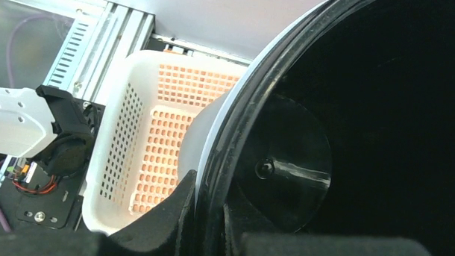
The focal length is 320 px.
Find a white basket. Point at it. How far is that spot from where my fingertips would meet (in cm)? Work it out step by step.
Where the fingertips would meet: at (212, 179), depth ≈ 14.9 cm
White basket: at (169, 84), depth ≈ 50.3 cm
Forward = object depth - fingertip depth = 50.3 - 14.9 = 35.4 cm
Right of the fingertips ≈ -8.1 cm
Down from the fingertips ≈ -10.1 cm
Distance = sqrt(forward^2 + right^2 + down^2) = sqrt(35.4^2 + (-8.1)^2 + (-10.1)^2) = 37.7 cm
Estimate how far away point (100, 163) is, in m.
0.39
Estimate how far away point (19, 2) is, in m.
0.57
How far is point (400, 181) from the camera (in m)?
0.22
